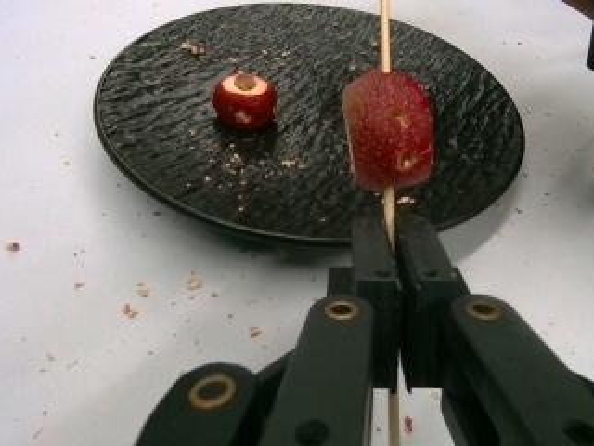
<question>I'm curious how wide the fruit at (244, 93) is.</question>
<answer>About 29 mm across.</answer>
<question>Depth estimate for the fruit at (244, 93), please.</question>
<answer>186 mm.</answer>
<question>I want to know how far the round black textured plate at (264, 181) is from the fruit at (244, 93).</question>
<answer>Best guess: 47 mm.</answer>
